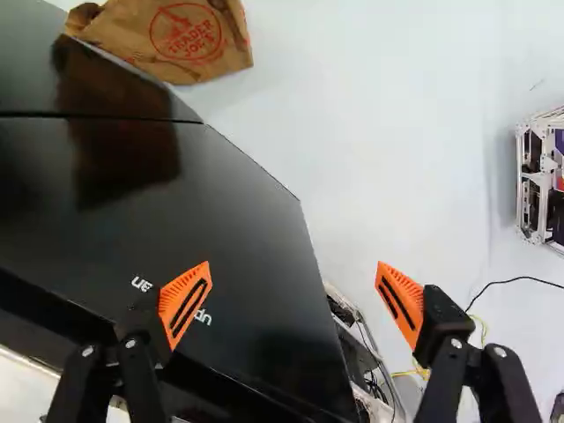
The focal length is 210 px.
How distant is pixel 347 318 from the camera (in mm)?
1063

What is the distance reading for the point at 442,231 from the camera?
1.049 meters

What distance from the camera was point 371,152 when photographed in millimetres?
876

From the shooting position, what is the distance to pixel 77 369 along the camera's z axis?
9.1 centimetres

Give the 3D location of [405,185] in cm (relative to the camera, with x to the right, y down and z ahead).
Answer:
(51.3, -16.7, 94.3)

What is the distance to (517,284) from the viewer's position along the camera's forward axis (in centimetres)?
122.1

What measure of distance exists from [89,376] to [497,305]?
186.3cm

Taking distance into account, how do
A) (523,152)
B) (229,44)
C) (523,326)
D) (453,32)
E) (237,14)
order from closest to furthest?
(237,14) < (229,44) < (453,32) < (523,152) < (523,326)

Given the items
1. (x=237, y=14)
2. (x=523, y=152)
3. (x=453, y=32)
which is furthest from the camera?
(x=523, y=152)

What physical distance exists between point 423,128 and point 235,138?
0.755 m

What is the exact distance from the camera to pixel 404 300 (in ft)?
0.435

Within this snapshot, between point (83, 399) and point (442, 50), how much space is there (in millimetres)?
1151

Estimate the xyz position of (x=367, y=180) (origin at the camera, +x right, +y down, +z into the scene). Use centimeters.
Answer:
(33.5, -18.6, 92.1)

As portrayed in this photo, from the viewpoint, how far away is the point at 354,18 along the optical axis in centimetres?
68.7

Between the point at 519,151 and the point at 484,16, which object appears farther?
the point at 519,151

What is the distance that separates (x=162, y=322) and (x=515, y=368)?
0.574 ft

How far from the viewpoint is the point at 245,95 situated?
758 millimetres

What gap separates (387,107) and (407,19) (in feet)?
0.909

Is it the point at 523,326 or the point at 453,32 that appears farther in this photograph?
the point at 523,326

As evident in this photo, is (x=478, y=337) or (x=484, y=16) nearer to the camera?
(x=484, y=16)

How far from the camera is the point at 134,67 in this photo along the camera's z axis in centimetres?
60.1

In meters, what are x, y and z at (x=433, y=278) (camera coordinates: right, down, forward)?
(0.781, 0.308, 1.159)

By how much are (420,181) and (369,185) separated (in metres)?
0.234
